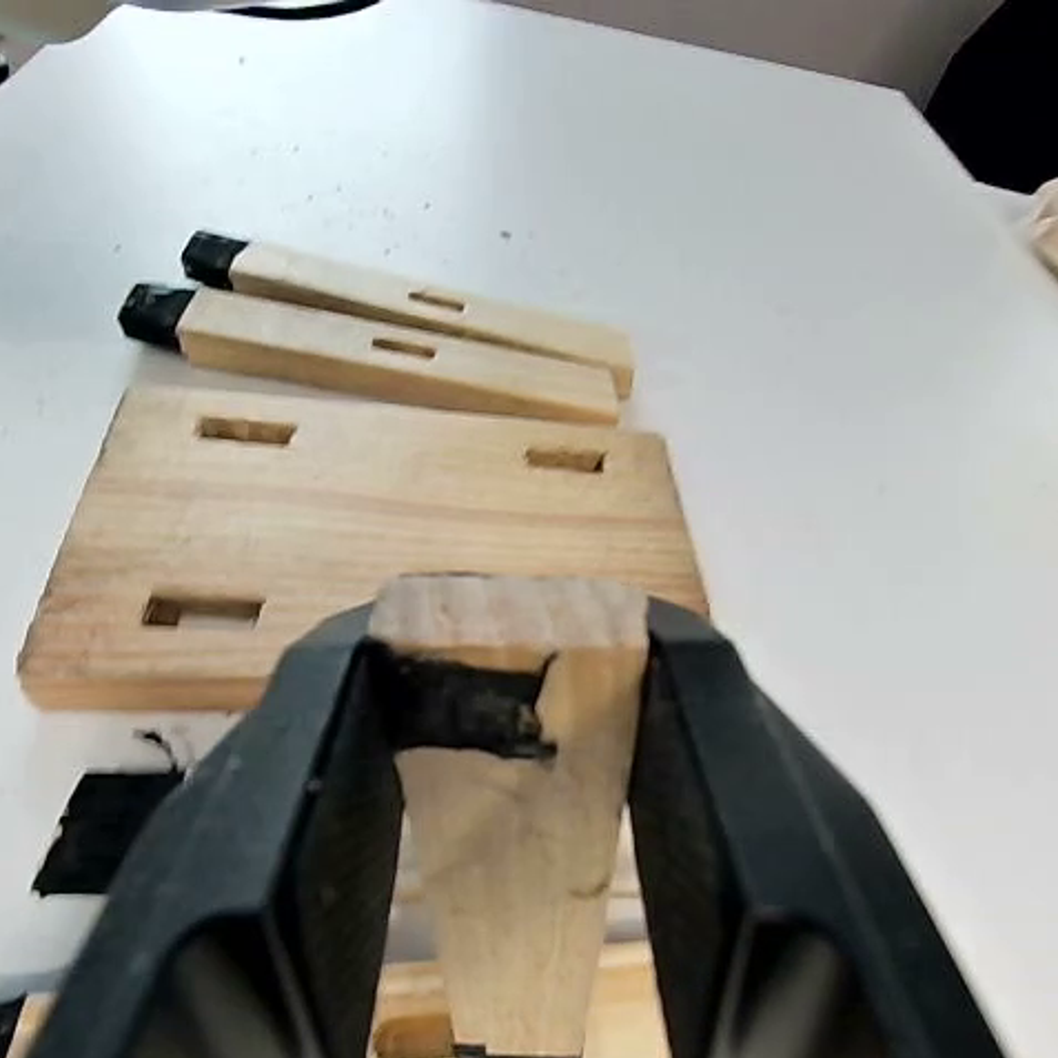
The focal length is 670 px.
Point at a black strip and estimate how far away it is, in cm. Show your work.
Location: (154, 309)
Edges: (126, 304), (179, 319)
Span in the image = √((179 − 126)² + (319 − 304)²) = 55 px
True span ≈ 2.7 cm
Distance = focal length × true span / span in the image = 670 × 2.7 / 55 = 32.9 cm
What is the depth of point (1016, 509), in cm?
36.7
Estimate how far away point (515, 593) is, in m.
0.08
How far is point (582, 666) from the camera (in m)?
0.08
